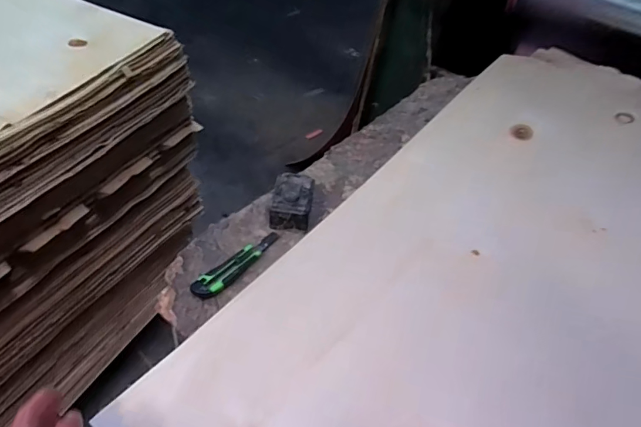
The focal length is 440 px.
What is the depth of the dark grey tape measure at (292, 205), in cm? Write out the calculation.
Edges: (295, 173), (286, 229)
Real span parallel to the image plane ≈ 11.0 cm
Span in the image = sqrt((295 - 286)^2 + (229 - 173)^2) = 57 px
Depth = focal length * real span / span in the image = 440 * 11.0 / 57 = 84.9 cm
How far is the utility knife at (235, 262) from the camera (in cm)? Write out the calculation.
Edges: (192, 294), (279, 237)
Real span parallel to the image plane ≈ 18.5 cm
Span in the image = sqrt((279 - 192)^2 + (294 - 237)^2) = 104 px
Depth = focal length * real span / span in the image = 440 * 18.5 / 104 = 78.3 cm
